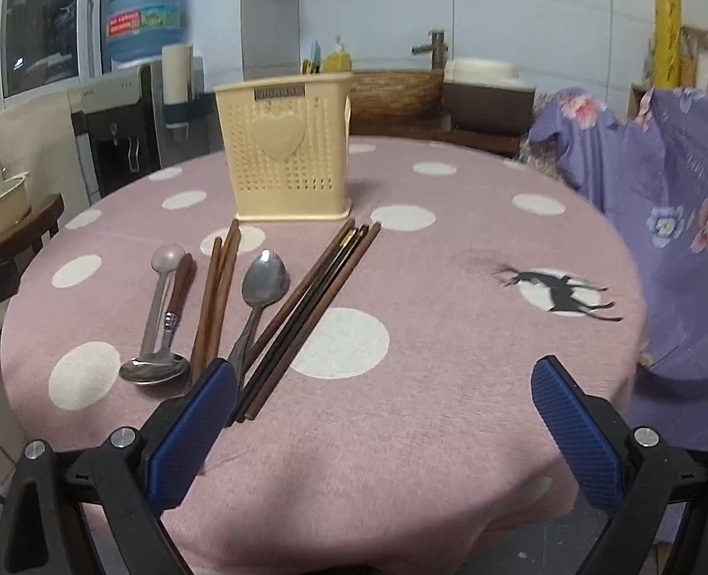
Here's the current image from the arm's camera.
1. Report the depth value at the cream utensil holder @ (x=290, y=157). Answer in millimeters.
361
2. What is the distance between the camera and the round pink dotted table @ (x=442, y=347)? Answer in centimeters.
22.7
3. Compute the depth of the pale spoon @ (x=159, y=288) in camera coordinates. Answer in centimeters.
29.5
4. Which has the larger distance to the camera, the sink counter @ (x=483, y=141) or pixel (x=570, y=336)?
sink counter @ (x=483, y=141)
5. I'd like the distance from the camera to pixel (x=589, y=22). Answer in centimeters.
82.5
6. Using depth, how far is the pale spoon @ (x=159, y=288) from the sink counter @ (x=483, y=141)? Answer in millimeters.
786
